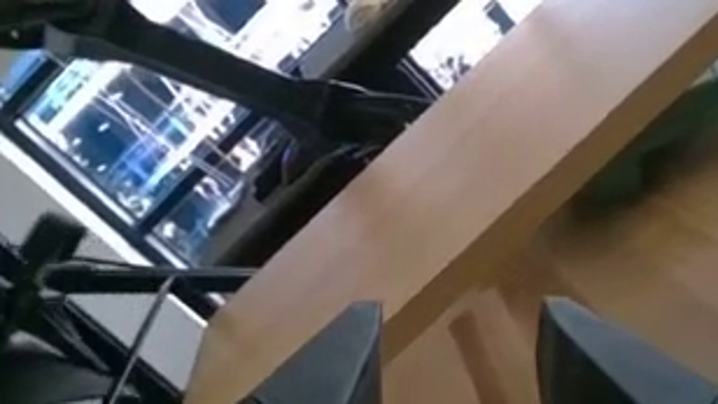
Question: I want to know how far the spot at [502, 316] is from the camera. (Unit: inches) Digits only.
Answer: 19.5

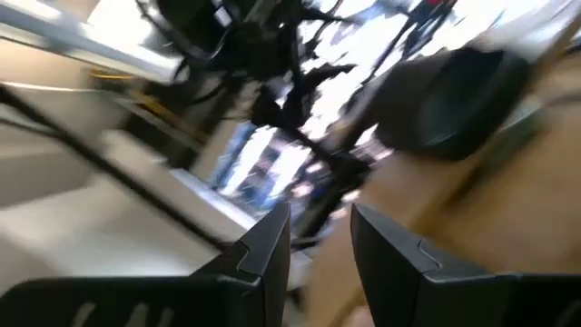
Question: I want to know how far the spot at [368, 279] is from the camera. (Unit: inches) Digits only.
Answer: 3.4

